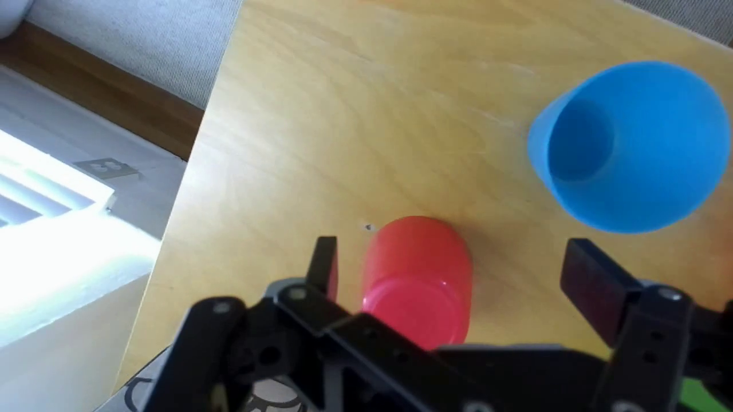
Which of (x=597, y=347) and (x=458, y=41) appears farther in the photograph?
(x=597, y=347)

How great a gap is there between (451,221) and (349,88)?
113mm

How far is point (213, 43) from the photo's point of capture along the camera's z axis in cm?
108.8

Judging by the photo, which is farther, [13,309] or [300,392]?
[13,309]

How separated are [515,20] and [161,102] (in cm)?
112.8

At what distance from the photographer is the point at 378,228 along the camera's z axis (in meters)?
0.295

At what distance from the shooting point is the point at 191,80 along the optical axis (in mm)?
1122

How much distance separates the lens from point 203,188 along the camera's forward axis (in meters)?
0.309

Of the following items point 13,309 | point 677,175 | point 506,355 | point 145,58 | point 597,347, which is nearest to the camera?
point 506,355

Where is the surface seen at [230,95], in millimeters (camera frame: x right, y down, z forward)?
(-96, -78, 292)

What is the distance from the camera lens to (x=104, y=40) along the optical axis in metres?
1.133

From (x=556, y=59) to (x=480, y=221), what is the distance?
111 millimetres

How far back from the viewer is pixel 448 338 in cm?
21.1

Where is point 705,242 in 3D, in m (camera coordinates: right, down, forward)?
(0.213, 0.022, 0.266)

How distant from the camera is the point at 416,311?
0.691ft

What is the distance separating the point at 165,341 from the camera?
1.120 feet

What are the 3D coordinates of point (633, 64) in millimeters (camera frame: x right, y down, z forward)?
(110, -60, 175)

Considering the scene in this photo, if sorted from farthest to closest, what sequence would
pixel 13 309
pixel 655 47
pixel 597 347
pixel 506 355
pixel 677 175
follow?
1. pixel 13 309
2. pixel 597 347
3. pixel 655 47
4. pixel 677 175
5. pixel 506 355

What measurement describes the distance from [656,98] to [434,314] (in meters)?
0.150

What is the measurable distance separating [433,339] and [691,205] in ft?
0.432

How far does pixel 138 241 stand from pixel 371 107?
51.2 centimetres

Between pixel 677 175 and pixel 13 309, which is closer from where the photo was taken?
pixel 677 175

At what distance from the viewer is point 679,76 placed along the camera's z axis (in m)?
0.178
